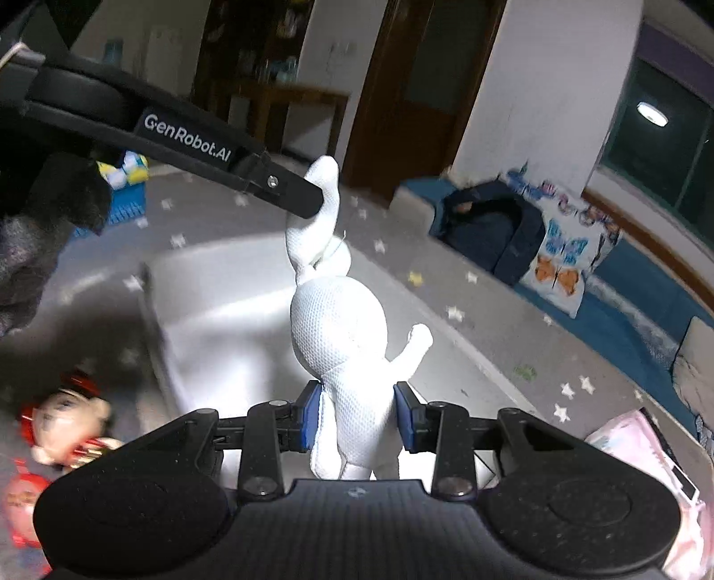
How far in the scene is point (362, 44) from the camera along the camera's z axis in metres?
1.89

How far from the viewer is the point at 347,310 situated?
0.14m

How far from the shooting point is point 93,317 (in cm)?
25.3

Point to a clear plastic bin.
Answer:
[214,307]

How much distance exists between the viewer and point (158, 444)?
0.213 ft

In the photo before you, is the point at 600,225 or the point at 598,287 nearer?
the point at 600,225

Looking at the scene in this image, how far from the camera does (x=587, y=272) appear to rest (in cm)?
125.9

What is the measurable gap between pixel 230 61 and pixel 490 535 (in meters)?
4.60

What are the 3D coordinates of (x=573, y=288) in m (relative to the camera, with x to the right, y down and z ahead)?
(0.936, -0.085, 1.220)

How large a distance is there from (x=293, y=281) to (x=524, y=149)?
1804 mm

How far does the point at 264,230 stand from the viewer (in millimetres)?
449

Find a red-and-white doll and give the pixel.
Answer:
(67, 420)

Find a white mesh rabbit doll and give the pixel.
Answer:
(338, 338)

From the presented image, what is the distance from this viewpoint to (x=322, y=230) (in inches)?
6.41

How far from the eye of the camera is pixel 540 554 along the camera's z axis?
0.105 feet

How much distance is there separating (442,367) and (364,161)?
248.3 centimetres

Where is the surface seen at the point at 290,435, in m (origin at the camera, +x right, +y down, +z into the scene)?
(-0.020, 0.038, 0.092)

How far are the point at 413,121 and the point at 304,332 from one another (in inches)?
95.45

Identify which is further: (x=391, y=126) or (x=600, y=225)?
(x=391, y=126)

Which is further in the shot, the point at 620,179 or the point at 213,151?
the point at 620,179
